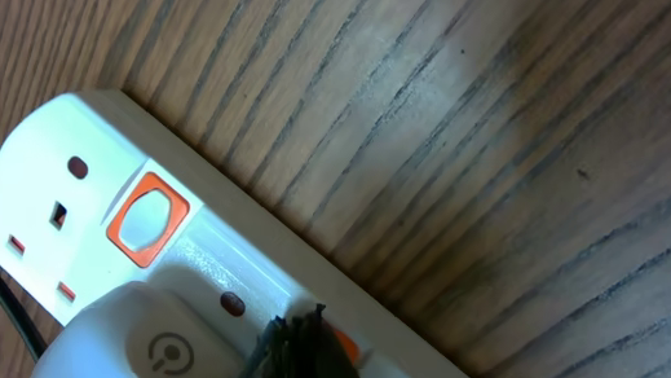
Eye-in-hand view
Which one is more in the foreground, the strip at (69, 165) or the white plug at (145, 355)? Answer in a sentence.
It looks like the white plug is nearer.
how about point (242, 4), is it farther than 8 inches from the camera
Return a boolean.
false
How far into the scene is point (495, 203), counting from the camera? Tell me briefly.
Looks like 3.9 inches.
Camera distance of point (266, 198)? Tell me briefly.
Maybe 4.7 inches.
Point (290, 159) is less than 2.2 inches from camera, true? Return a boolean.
false
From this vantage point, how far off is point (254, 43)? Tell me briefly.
Approximately 4.3 inches.
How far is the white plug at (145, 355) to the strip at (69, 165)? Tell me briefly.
roughly 2.3 inches
